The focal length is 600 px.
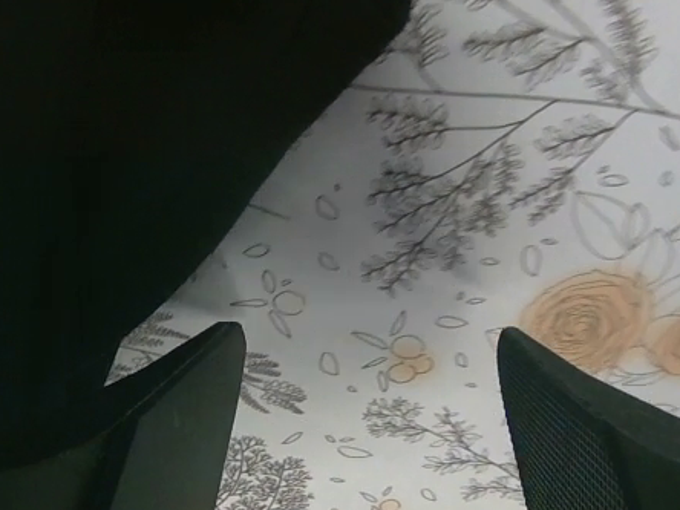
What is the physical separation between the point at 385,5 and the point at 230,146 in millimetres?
44

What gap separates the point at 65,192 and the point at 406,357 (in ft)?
0.322

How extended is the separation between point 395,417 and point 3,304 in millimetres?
112

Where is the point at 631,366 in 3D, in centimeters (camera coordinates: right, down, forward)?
(9.0, 3.5, 18.0)

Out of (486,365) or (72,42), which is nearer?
(72,42)

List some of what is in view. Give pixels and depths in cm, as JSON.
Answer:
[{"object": "folded black t-shirt", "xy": [77, 123], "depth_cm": 13.1}]

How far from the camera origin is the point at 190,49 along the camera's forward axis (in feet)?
0.408

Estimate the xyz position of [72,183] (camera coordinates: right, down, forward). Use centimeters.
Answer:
(-6.0, -1.6, 13.7)

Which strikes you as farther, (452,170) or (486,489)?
(486,489)

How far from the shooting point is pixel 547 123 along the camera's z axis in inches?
5.41

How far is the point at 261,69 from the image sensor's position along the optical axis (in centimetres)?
12.7

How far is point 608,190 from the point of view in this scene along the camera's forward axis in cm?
14.8

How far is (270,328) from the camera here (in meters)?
0.163

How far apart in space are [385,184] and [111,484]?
0.089m

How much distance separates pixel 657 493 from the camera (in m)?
0.063

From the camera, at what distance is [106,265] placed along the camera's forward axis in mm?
147

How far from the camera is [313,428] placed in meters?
0.184

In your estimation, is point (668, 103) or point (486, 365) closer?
point (668, 103)
